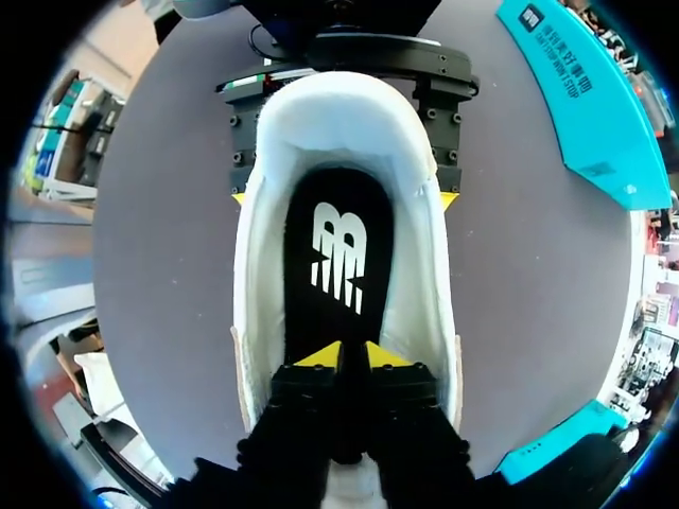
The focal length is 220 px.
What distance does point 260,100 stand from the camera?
8.3 centimetres

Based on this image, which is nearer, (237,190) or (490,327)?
(237,190)

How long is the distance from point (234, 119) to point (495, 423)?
365mm

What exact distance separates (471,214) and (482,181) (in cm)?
3.3

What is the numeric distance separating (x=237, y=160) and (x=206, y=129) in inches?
4.81

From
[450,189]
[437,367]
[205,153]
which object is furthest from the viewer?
[205,153]

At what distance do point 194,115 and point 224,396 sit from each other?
28.7 centimetres

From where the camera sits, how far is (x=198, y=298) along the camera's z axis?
0.521ft

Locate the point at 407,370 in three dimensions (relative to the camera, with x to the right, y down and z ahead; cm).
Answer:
(2.2, 4.5, 8.2)

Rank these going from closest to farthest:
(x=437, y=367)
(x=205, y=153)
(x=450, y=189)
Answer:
(x=437, y=367) → (x=450, y=189) → (x=205, y=153)

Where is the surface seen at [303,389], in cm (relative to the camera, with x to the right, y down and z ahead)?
(-1.8, 4.7, 7.1)

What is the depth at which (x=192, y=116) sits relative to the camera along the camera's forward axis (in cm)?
14.9

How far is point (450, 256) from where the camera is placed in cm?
16.1

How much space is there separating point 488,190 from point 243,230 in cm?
18.3

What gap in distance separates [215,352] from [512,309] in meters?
0.274

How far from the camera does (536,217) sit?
0.161 m

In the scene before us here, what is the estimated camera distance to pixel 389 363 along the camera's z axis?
9.1 centimetres

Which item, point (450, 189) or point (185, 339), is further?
point (185, 339)

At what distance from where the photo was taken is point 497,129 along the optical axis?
156mm

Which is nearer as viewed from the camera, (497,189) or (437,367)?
(437,367)

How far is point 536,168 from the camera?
6.24 inches

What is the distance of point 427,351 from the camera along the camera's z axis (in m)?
0.086

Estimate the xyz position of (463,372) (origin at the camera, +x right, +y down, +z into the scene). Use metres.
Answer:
(0.099, 0.102, 0.168)
